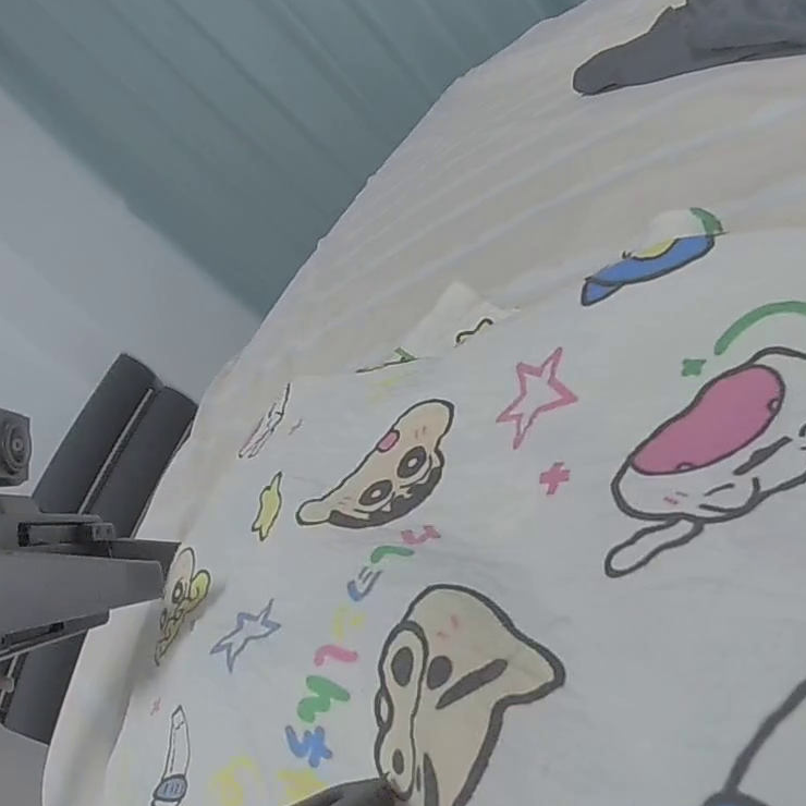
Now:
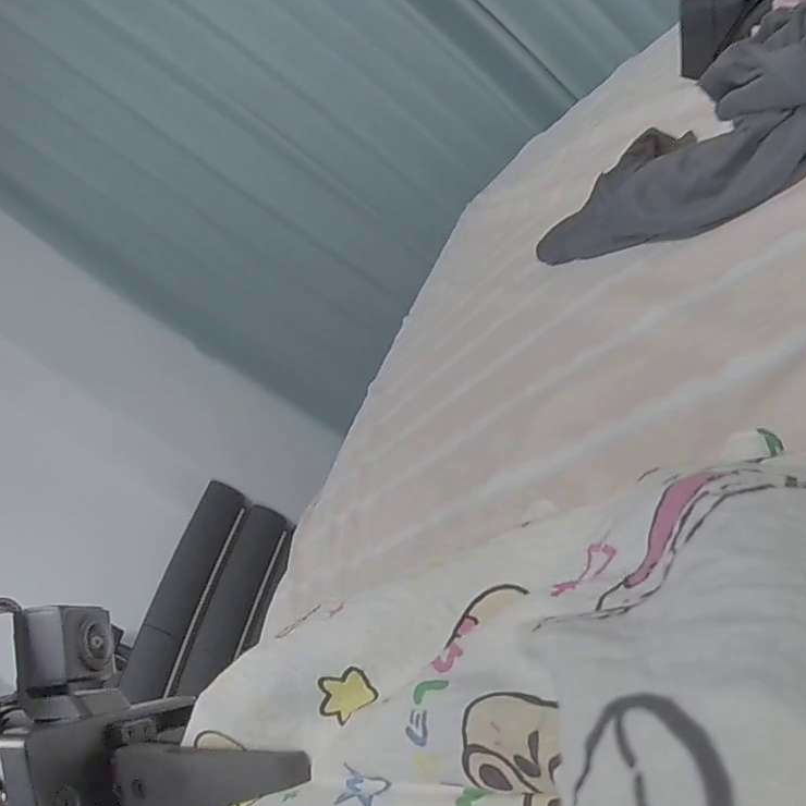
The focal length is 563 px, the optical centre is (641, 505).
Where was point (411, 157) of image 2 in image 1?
[403, 26]
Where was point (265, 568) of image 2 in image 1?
[169, 457]
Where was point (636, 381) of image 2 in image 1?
[763, 164]
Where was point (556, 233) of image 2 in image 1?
[603, 58]
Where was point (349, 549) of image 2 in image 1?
[278, 393]
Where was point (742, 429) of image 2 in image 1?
out of view
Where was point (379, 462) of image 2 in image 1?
[330, 300]
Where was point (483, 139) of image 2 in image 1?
[485, 21]
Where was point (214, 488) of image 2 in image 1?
[123, 362]
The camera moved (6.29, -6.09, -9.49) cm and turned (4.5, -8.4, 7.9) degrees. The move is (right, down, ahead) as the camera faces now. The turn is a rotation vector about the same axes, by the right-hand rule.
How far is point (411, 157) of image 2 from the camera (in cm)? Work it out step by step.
In image 1: (403, 26)
Lens distortion: too large to triangulate
Depth by eye ≈ 138.2 cm
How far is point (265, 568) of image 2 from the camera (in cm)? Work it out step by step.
In image 1: (169, 457)
Lens distortion: too large to triangulate
Depth by eye ≈ 180.9 cm
